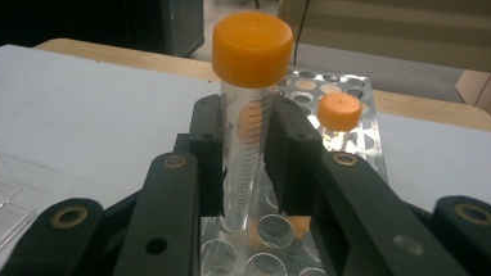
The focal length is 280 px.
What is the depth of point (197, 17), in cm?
194.5
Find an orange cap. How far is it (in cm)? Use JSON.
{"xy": [252, 40], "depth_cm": 6.3}
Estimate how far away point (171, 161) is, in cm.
7.2
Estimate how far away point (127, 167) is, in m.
0.28
